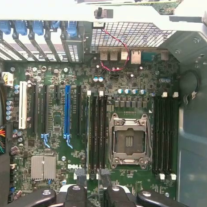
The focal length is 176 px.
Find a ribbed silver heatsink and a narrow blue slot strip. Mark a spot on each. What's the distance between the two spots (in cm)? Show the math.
Ribbed silver heatsink: pixel (43, 166), depth ≈ 32.7 cm
Narrow blue slot strip: pixel (66, 111), depth ≈ 32.4 cm
Offset in the image plane ≈ 11.2 cm
Depth offset = 32.7 - 32.4 = 0.3 cm
Total distance = √(offset in the image plane² + depth offset²) = √(11.2² + 0.3²) = 11.2 cm
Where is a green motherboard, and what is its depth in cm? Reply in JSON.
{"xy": [56, 75], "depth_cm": 33.4}
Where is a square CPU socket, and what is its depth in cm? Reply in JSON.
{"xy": [129, 141], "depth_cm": 33.0}
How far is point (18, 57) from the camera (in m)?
0.306
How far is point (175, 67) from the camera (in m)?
0.333
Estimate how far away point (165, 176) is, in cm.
31.8
